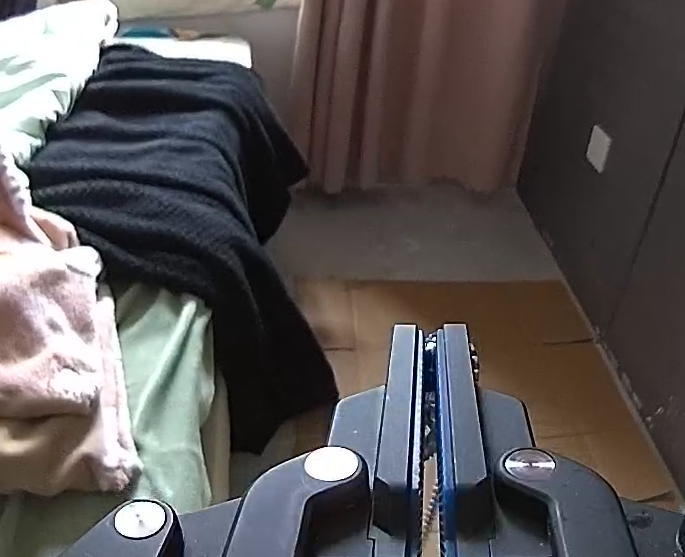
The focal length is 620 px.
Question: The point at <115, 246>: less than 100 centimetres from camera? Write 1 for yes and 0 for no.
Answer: 1

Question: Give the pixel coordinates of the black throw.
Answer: <180, 167>

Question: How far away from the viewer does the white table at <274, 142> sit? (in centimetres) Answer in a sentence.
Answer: I can't answer that: there isn't a white table in the photo.

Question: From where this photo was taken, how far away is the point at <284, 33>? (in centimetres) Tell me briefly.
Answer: 151.6 centimetres.

